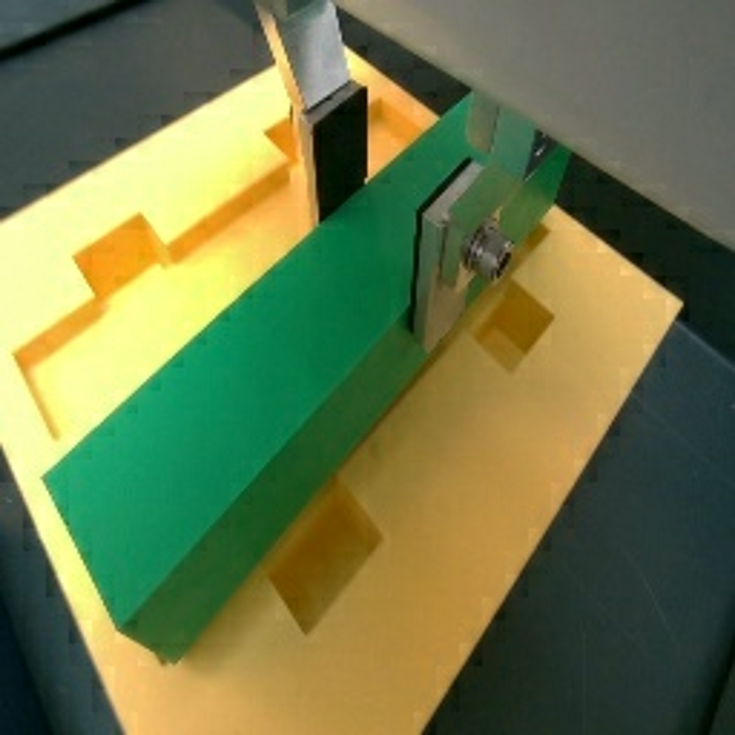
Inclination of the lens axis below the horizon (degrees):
55
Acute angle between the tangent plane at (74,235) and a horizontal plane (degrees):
1
